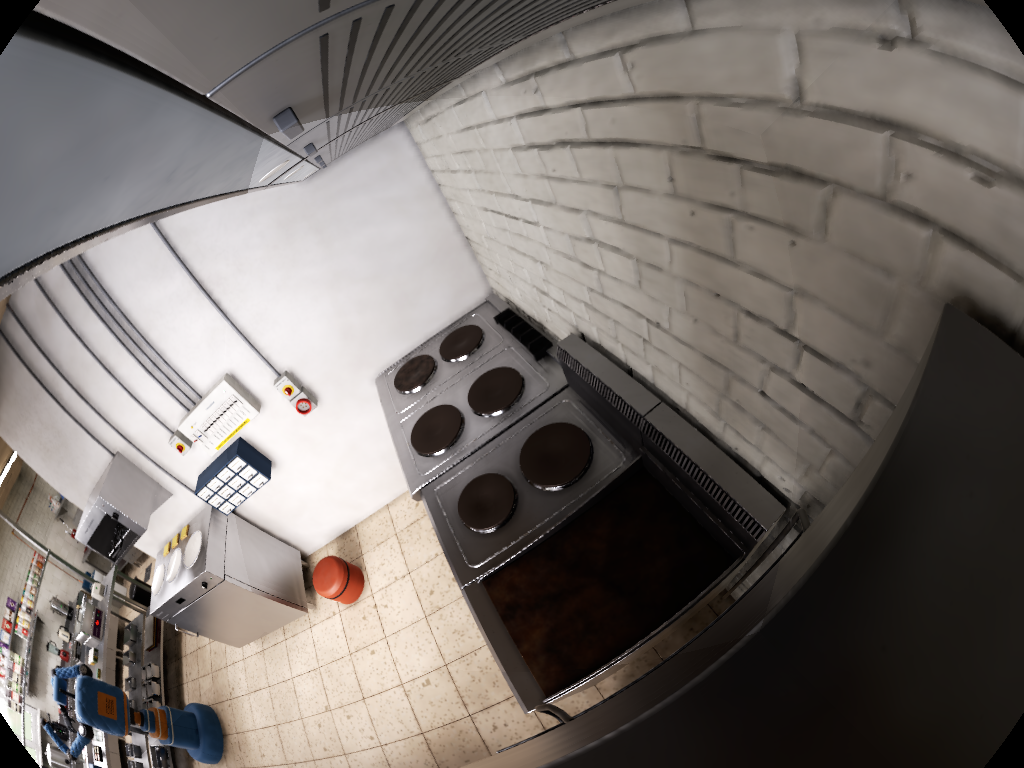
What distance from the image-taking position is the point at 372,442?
2014 mm

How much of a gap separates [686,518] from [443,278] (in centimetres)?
145.8

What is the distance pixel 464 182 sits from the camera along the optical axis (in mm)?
1136

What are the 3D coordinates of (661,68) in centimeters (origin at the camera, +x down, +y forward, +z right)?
(-36.1, 28.5, 17.1)

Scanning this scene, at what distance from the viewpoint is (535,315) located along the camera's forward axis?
1461 millimetres

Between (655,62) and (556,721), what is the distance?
6.652 feet

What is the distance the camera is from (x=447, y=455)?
4.170 ft

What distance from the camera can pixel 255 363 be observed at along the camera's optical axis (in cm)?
145.8

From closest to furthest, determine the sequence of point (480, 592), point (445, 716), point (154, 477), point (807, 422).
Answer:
1. point (807, 422)
2. point (480, 592)
3. point (445, 716)
4. point (154, 477)

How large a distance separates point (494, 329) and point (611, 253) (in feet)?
3.37

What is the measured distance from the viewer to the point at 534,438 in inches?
45.42

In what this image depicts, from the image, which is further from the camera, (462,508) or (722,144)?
(462,508)

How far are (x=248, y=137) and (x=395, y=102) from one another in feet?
1.44

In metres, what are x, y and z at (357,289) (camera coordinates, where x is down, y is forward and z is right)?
(-0.432, 1.539, -0.707)

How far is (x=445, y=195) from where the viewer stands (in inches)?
57.74

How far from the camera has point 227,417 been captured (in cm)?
142.4

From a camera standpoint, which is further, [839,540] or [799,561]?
[799,561]

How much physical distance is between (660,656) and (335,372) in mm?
2018

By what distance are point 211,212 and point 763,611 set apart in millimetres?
1822

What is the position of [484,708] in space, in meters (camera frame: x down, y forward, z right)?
(1.528, 1.247, -0.129)

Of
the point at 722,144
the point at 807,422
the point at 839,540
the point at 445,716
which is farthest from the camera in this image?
the point at 445,716

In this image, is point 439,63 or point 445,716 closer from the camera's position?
point 439,63

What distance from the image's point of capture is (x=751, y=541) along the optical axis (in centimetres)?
60.4
